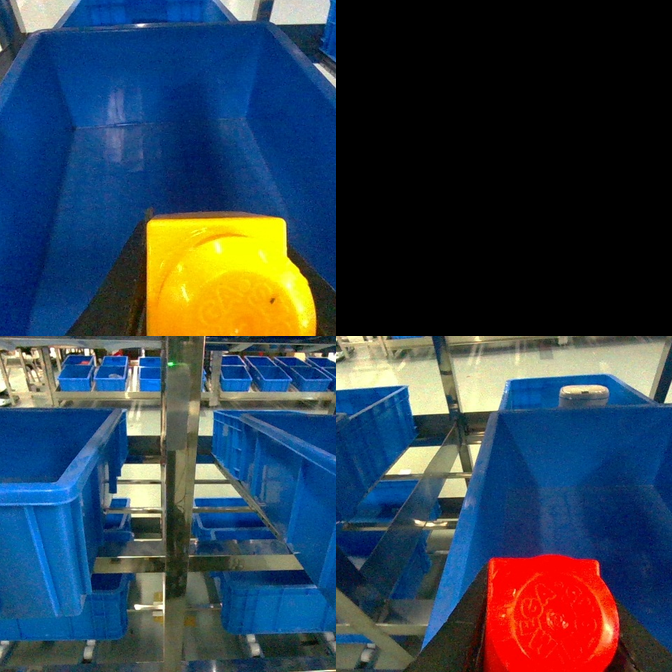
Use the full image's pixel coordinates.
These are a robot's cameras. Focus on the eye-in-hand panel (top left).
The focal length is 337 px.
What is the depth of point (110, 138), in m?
0.573
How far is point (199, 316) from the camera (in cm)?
6.2
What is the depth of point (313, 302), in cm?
6.4
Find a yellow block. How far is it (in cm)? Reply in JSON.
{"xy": [226, 284], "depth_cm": 6.2}
